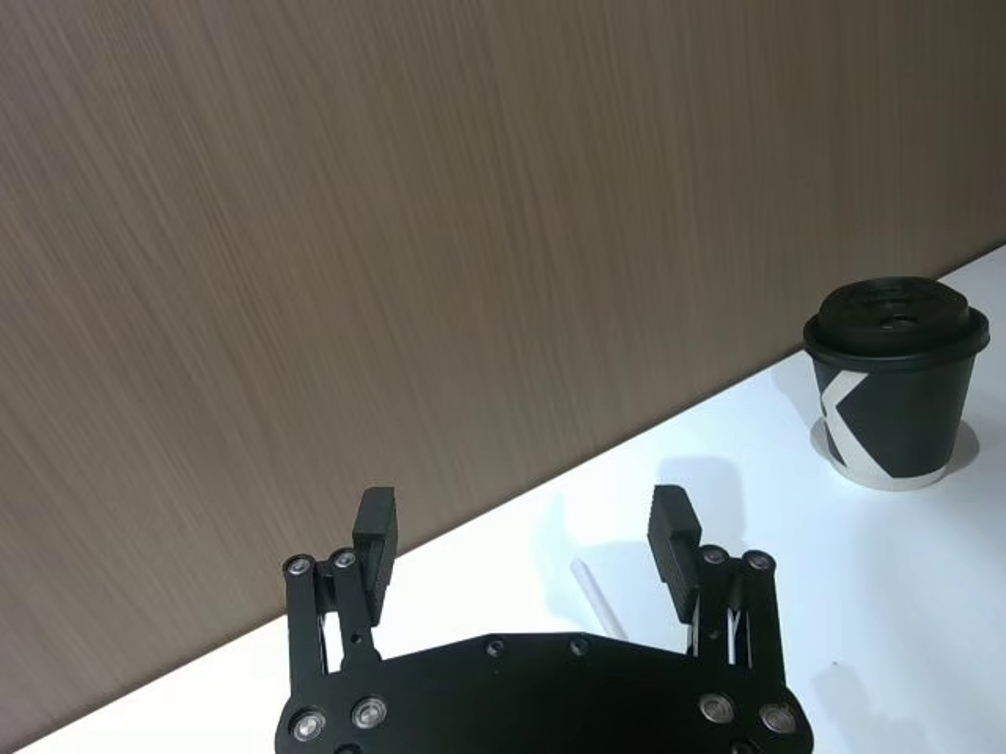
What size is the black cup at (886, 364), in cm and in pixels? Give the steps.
Real span ≈ 12.4 cm
Endpoints: (849, 478), (915, 278)
Span in pixels = sqrt((915 - 849)^2 + (478 - 278)^2) = 211 px
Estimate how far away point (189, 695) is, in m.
0.366
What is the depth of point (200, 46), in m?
0.302
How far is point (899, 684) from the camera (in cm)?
26.6
